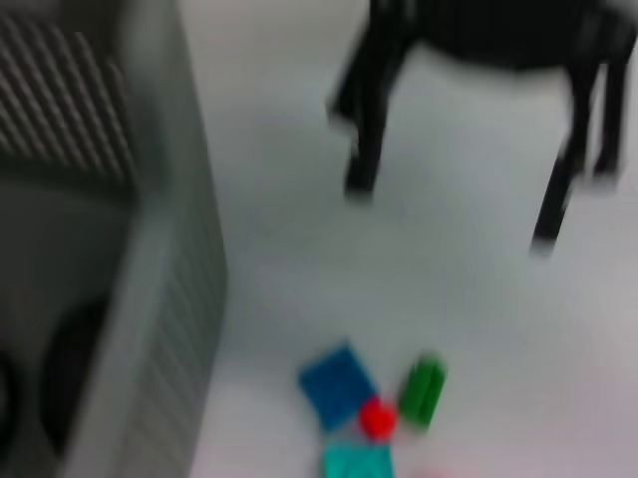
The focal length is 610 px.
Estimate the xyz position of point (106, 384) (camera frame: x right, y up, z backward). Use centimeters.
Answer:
(-5.2, -3.6, -15.5)

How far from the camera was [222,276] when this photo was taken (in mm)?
288

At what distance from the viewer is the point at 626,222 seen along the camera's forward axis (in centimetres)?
37.0

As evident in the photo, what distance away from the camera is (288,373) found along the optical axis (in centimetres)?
31.8

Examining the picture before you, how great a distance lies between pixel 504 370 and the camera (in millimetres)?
324

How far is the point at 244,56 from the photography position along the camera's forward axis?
1.358 feet

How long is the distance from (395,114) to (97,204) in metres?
0.19

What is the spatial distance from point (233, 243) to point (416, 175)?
121 mm

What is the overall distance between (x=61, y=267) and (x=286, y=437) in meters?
0.15

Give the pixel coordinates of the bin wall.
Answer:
[170, 289]

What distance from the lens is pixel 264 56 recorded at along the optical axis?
1.360ft

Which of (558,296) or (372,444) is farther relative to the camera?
(558,296)

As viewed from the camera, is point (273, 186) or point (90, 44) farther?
point (273, 186)

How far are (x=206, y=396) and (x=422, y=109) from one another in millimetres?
229

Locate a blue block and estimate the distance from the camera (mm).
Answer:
(334, 382), 308 mm

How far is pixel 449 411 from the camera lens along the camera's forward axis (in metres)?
0.31

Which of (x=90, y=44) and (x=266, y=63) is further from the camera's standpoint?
(x=266, y=63)

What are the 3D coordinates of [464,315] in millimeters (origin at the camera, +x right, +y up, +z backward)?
(84, -40, -338)

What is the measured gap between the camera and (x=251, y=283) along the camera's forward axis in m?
0.34
